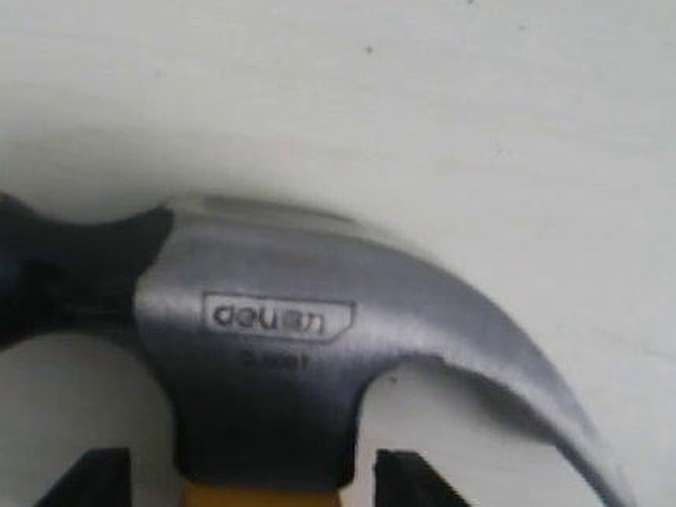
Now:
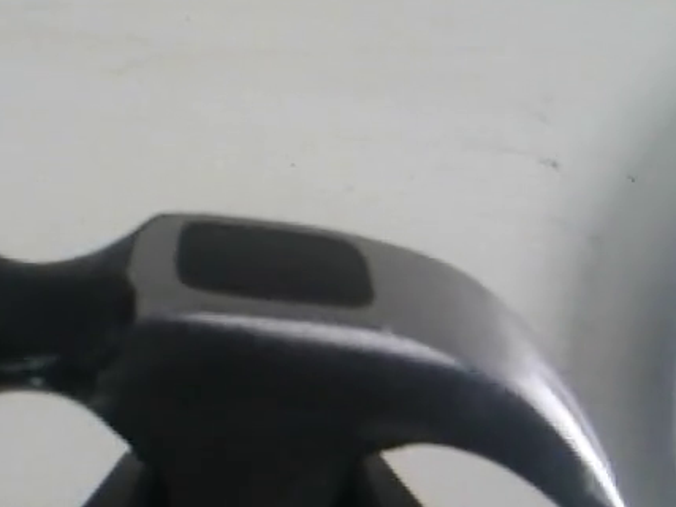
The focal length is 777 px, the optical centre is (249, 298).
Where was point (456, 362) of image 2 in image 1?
moved
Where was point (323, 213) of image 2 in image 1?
hidden
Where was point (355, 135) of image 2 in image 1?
hidden
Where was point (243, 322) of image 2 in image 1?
moved
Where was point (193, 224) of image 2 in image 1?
moved
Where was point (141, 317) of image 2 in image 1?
moved
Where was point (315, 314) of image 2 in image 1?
moved
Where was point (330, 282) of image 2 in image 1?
moved
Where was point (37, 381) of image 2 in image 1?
on the gripper
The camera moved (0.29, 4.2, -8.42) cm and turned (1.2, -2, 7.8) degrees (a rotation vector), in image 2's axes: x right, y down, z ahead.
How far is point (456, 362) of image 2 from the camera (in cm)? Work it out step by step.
Match in image 1: it moved, so can't triangulate
Depth ≈ 7.8 cm
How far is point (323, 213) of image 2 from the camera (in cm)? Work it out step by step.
Match in image 1: hidden, so can't triangulate
Depth ≈ 21.2 cm
